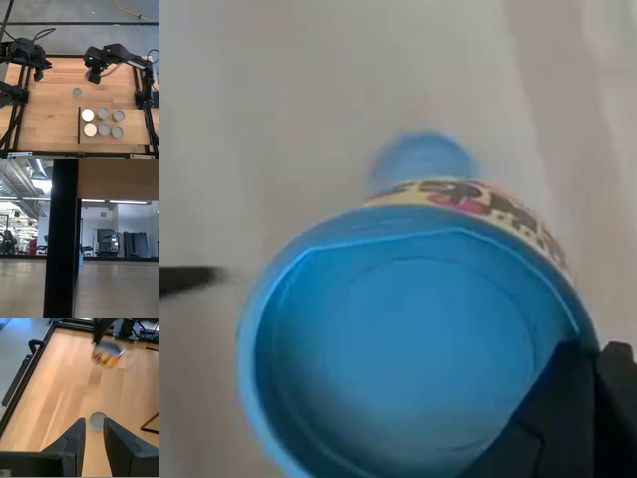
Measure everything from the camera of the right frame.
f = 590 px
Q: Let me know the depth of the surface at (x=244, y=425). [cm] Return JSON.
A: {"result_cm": 40.7}
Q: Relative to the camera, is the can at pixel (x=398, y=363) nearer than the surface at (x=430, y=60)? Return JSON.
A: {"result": true}
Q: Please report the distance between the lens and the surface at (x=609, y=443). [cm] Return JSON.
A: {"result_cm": 7.5}
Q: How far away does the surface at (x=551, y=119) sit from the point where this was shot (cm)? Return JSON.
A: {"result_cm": 38.1}
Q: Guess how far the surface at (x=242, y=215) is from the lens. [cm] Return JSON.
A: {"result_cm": 41.5}
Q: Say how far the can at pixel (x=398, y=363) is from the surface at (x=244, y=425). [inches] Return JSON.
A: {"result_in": 12.6}
